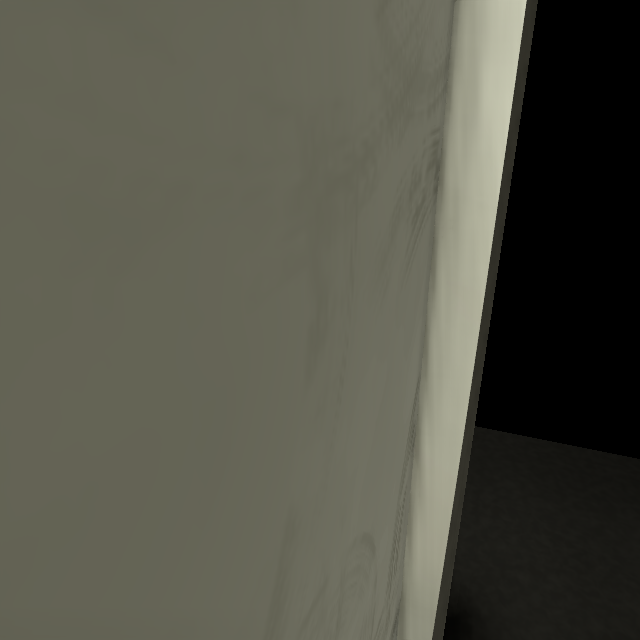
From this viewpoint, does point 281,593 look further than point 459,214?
No

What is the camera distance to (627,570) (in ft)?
7.155

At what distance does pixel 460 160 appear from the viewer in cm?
114.8

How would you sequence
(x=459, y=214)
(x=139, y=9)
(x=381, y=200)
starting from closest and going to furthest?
(x=139, y=9)
(x=381, y=200)
(x=459, y=214)

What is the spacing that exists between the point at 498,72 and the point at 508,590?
78.15 inches

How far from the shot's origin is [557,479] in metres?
2.689

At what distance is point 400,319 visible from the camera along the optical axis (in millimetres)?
954

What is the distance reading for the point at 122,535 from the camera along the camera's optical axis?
0.256 m

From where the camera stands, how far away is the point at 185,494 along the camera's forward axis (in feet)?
1.012

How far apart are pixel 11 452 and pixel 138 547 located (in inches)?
4.40

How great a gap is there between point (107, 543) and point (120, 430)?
56 mm

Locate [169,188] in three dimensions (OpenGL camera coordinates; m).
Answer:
(-0.075, 0.066, -0.253)

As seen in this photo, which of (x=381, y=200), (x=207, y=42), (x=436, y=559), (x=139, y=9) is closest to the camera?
(x=139, y=9)

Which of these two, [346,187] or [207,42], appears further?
[346,187]

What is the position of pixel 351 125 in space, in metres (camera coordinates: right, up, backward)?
(0.032, 0.197, -0.512)

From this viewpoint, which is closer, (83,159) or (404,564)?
(83,159)

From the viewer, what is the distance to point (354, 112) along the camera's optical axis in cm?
51.5

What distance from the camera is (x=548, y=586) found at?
211.3cm

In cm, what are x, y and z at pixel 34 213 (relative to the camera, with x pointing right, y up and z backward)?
(-10.3, 3.8, -18.2)

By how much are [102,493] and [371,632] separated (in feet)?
3.844

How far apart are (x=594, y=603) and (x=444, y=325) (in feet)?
5.103

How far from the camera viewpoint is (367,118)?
56.2 cm

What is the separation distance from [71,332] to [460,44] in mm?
1106
